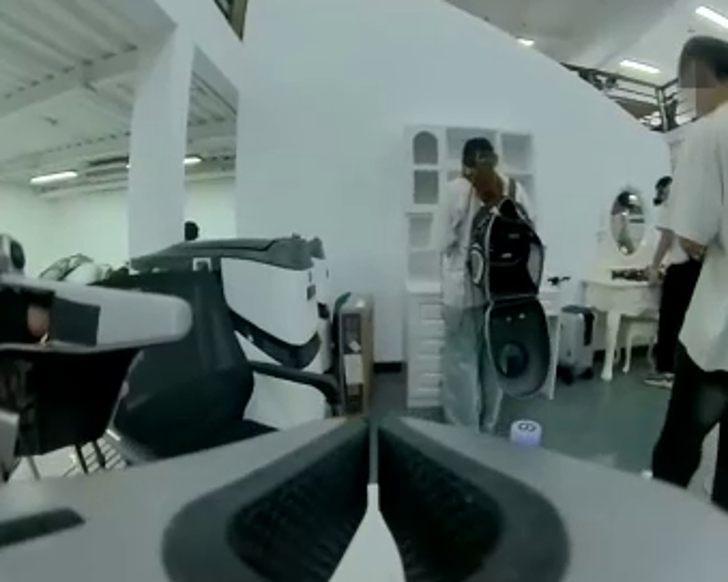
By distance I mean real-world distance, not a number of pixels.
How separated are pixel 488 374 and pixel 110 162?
5453mm

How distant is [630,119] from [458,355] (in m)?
2.72

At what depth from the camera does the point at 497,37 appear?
6.840ft

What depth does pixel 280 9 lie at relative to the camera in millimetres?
2096

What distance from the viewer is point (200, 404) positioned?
0.89 meters

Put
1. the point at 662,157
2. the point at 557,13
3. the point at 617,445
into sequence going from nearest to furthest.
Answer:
the point at 617,445 < the point at 662,157 < the point at 557,13

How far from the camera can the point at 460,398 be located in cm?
163.0

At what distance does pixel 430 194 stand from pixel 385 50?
4.085 ft

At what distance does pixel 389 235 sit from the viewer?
7.686ft

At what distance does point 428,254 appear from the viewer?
7.268 feet

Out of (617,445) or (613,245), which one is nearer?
(617,445)

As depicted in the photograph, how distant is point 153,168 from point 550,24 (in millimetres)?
6964

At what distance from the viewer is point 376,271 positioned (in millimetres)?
2391

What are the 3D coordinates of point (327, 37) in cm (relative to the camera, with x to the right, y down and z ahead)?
(-30.8, -200.8, 212.8)

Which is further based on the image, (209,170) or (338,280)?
(209,170)

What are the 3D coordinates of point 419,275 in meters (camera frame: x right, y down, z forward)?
(0.391, -0.102, 2.238)

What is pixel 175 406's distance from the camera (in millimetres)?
805

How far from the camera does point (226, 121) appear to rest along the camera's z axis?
3358 millimetres

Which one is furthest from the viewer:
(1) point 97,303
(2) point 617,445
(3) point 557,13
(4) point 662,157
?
(3) point 557,13

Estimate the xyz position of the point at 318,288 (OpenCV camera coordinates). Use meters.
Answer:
(-0.268, -0.011, 1.917)

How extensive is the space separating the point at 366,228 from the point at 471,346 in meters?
1.20

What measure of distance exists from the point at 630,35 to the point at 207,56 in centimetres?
603.2
